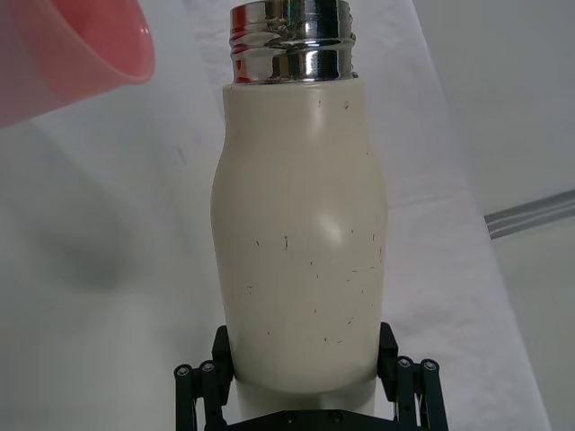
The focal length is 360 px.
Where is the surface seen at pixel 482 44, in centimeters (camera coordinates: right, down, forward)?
(37.2, -34.4, 68.2)

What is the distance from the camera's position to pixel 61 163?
19.9 centimetres

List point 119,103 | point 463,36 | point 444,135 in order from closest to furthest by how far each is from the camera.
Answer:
1. point 119,103
2. point 444,135
3. point 463,36

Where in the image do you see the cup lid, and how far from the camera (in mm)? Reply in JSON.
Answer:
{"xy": [64, 54], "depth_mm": 109}

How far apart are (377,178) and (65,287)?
0.522 ft

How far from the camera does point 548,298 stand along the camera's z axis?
740 millimetres

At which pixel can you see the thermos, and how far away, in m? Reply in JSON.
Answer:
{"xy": [300, 242], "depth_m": 0.111}

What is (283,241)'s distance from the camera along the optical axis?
111 millimetres

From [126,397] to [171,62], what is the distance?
1.155 ft

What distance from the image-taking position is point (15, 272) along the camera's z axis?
0.503 feet

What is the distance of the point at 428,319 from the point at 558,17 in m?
0.616

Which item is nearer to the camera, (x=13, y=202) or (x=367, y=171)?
(x=367, y=171)

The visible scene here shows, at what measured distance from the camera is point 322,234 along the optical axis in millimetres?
110

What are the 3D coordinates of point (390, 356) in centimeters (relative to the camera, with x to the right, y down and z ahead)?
(4.3, 5.8, 15.1)

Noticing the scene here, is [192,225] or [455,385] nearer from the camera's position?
[192,225]

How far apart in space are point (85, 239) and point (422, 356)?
1.694 ft

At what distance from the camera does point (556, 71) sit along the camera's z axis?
675 mm

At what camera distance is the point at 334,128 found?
0.106 meters

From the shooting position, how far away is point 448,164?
20.31 inches
